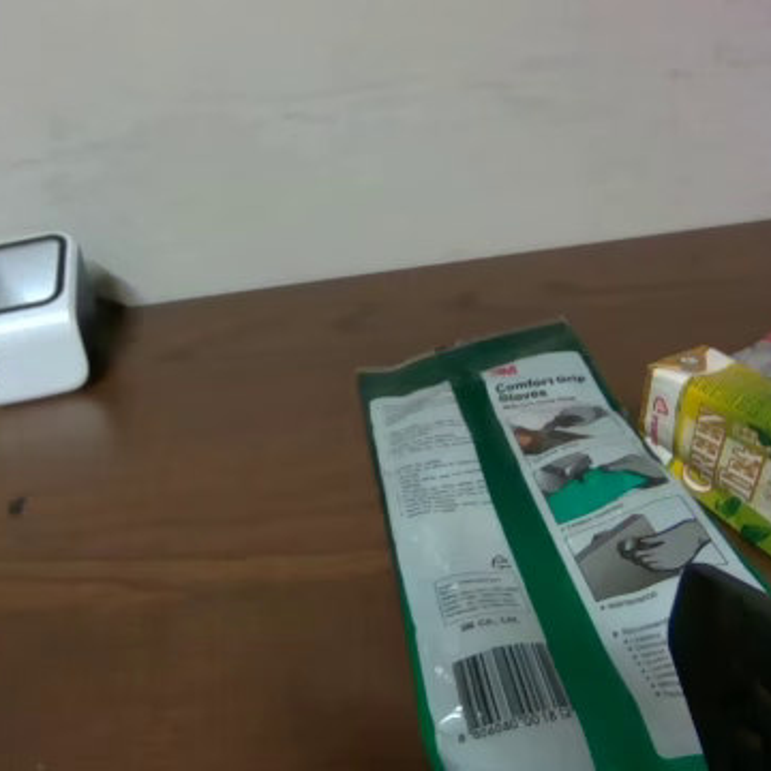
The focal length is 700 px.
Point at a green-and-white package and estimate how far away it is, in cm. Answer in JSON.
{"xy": [551, 532], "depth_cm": 30.7}
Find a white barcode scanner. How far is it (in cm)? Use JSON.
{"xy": [26, 307], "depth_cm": 48.8}
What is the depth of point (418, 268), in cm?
61.1
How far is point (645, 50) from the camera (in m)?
0.526
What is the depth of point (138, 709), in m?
0.280
